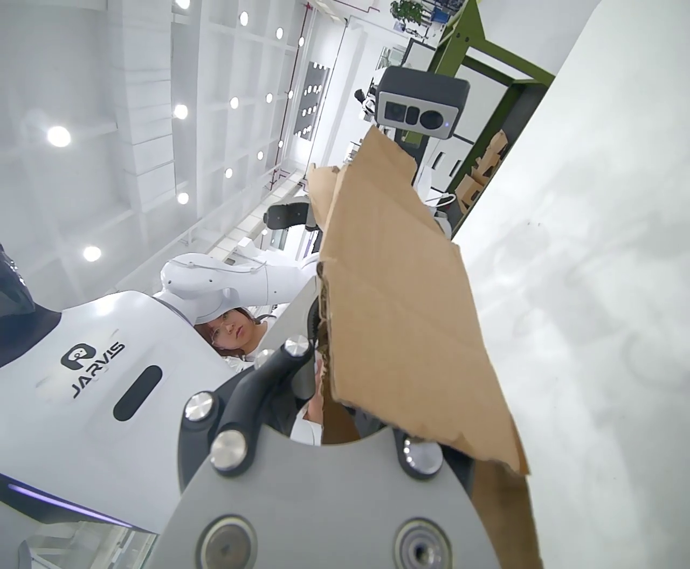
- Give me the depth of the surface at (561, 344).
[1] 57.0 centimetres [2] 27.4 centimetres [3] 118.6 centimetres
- 2
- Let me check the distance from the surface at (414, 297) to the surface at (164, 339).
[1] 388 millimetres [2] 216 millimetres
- 1
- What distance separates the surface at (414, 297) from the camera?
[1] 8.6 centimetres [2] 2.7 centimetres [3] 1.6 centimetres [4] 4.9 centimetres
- 1
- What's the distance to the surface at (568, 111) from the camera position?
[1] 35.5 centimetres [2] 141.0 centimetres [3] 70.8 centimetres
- 1
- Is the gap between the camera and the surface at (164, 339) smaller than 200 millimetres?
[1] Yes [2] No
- 2
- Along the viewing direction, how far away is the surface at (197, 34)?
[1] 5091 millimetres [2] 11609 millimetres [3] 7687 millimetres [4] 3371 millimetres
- 4
